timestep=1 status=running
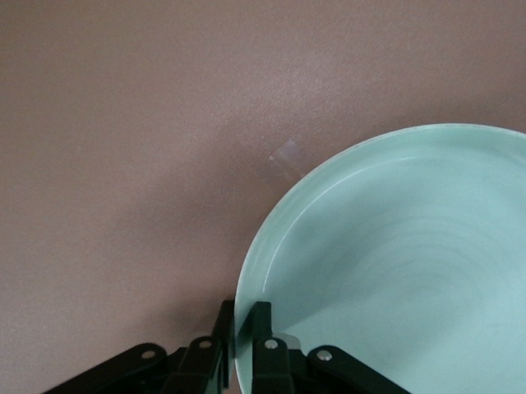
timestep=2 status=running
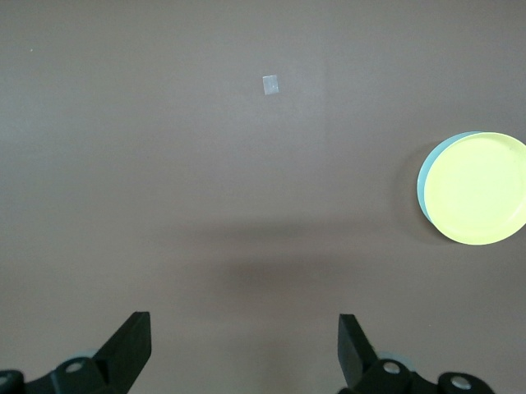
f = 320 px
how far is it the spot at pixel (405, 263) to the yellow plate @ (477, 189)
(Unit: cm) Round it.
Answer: 17 cm
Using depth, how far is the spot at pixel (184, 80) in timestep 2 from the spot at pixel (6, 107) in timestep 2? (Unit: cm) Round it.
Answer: 33 cm
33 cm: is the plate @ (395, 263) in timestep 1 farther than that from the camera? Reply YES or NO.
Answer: NO
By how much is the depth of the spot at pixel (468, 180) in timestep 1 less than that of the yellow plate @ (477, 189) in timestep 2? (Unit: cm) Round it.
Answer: 39 cm
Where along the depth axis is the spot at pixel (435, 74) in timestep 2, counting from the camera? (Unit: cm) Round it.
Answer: 52 cm
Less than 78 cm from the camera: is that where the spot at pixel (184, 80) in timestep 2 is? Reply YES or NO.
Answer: YES
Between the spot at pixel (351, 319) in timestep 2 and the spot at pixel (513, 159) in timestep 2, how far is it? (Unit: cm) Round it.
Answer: 55 cm
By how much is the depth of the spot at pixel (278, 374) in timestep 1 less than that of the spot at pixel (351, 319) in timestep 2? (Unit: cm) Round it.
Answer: 5 cm
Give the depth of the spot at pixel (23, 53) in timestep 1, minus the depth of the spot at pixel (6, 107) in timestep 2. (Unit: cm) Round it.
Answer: -41 cm
